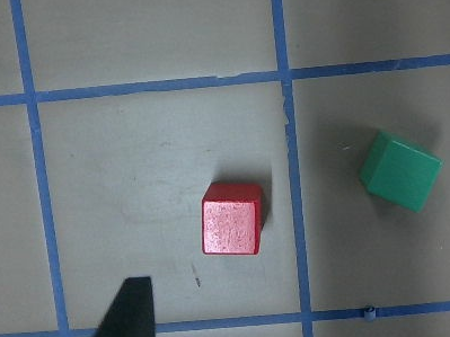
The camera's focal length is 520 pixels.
Query: How far would the fingers have to move in a straight line to touch the small matte red block at pixel (x=231, y=205) in metres?
Result: 0.293
Query: How far would the fingers have to move in a straight line to touch the green cube at pixel (x=398, y=174) in metres?
Result: 0.296
